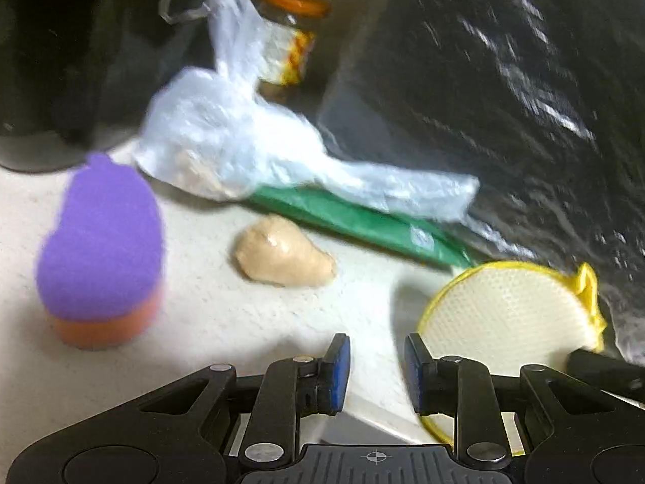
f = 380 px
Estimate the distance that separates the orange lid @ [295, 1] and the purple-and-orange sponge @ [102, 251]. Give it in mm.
265 millimetres.
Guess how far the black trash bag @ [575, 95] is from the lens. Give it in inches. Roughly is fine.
8 inches.
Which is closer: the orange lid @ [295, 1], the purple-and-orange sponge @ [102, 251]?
The purple-and-orange sponge.
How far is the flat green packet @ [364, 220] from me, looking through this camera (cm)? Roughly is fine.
26 centimetres.
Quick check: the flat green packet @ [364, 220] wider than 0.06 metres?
No.
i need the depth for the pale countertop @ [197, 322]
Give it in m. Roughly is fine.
0.17 metres.
